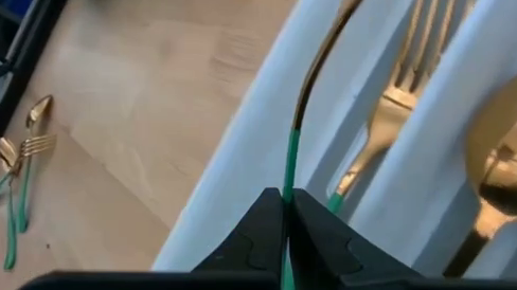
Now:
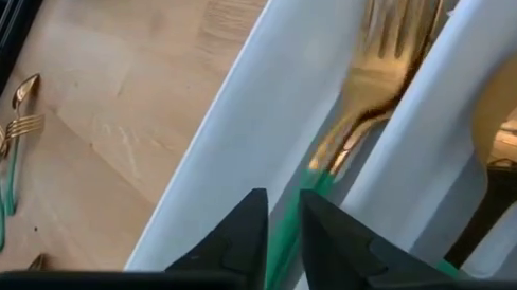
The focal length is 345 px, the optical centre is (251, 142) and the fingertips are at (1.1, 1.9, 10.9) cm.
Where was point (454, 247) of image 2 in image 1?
[452, 262]
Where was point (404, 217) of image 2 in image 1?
[406, 236]
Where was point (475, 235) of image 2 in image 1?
[470, 251]
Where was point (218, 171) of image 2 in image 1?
[236, 195]
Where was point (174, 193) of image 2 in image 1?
[194, 210]
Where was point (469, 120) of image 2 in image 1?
[463, 146]
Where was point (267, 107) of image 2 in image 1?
[281, 135]
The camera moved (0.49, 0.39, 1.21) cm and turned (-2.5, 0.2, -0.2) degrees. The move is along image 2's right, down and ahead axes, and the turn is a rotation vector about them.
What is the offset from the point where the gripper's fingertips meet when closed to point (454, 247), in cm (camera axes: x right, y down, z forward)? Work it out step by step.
Same point in image 1: (452, 262)
Lens distortion: small
With the camera's turn undone = (452, 262) rotated by (2.5, -0.2, 0.2) degrees = (447, 246)
Disparity in x = 447 - 454 = -7 px, too small to triangulate
Depth ~ 10.8 cm
Right of the camera = (x - centre x) * depth / focal length = (454 - 251) * 10.8 / 345 = 6.4 cm
Down from the camera = (y - centre y) * depth / focal length = (247 - 142) * 10.8 / 345 = 3.3 cm
Offset = (right, down, depth) - fingertips = (6.4, 3.3, 10.8) - (1.1, 1.9, 10.9) = (5.3, 1.4, -0.1) cm
Would closing now pinch that exact spot? no
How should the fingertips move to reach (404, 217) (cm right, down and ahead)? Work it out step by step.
Same point in image 1: (406, 236)
Lens distortion: small
With the camera's turn undone = (406, 236) rotated by (2.5, -0.2, 0.2) degrees = (403, 220)
Disparity in y = 220 - 217 = 3 px, too small to triangulate
Depth ~ 11.7 cm
Right of the camera = (x - centre x) * depth / focal length = (404 - 251) * 11.7 / 345 = 5.2 cm
Down from the camera = (y - centre y) * depth / focal length = (217 - 142) * 11.7 / 345 = 2.5 cm
Offset = (right, down, depth) - fingertips = (5.2, 2.5, 11.7) - (1.1, 1.9, 10.9) = (4.1, 0.6, 0.8) cm
Would closing now pinch that exact spot? maybe
